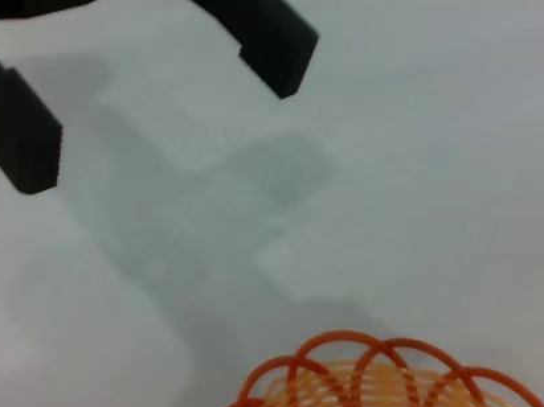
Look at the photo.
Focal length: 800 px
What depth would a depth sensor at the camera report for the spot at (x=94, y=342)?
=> About 37.0cm
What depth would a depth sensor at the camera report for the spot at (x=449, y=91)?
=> About 51.9cm
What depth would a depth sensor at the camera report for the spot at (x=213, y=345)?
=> About 36.9cm
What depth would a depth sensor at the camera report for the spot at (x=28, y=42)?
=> About 56.6cm
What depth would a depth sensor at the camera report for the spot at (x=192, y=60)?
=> About 55.0cm
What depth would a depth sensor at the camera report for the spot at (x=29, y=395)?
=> About 35.0cm
